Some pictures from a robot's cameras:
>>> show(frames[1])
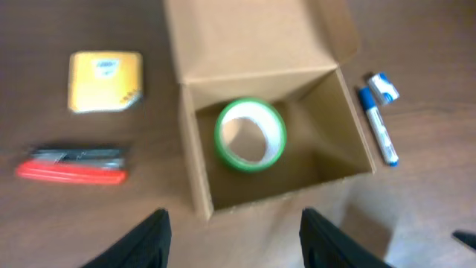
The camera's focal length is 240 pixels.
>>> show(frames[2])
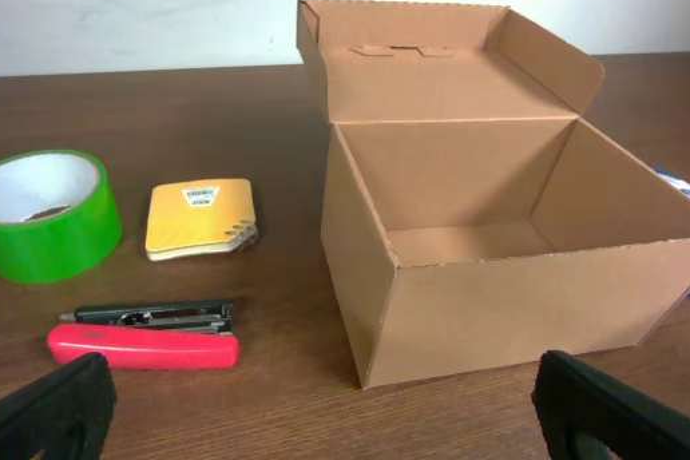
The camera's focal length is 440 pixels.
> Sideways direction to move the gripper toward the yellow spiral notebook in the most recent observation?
left
